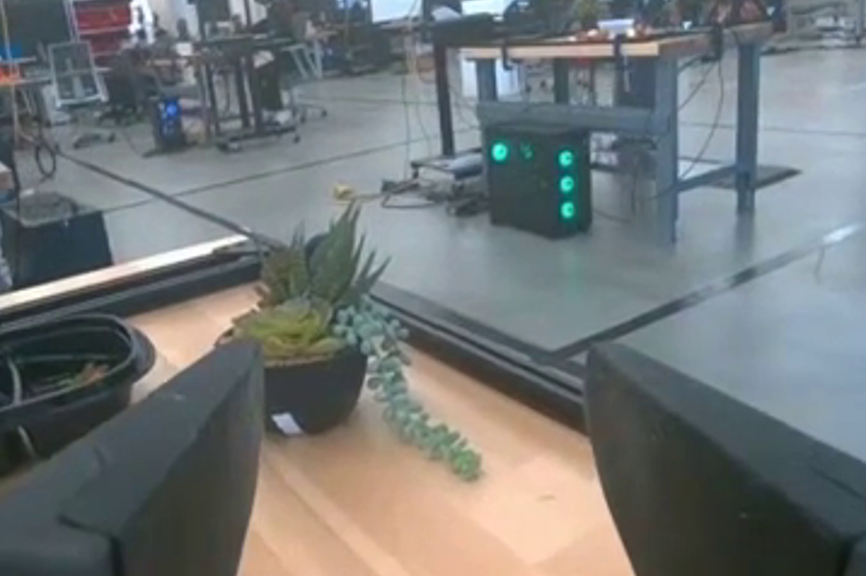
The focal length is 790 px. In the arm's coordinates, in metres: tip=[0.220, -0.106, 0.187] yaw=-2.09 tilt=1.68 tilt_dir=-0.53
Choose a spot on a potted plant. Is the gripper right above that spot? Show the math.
Potted plant: pixel (325, 332)
Where the gripper would land: below the image
Error right in the image: about -0.048 m
Error up in the image: about 0.368 m
Image right, in the arm's axes = (cos(yaw), sin(yaw)) = (cos(-2.09), sin(-2.09)) = (-0.496, -0.868)
Image up, in the arm's axes = (-sin(yaw), cos(yaw)) = (0.868, -0.496)
Move = error right * image right + error up * image up = -0.048 * (-0.496, -0.868) + 0.368 * (0.868, -0.496) = (0.343, -0.141) m
Target = tip + move = (0.220, -0.106) + (0.343, -0.141) = (0.563, -0.247) m
Length of the move = sqrt(0.343^2 + (-0.141)^2) = 0.371 m
Lined up (within 0.02 m)? 0.371 >= 0.02, so no
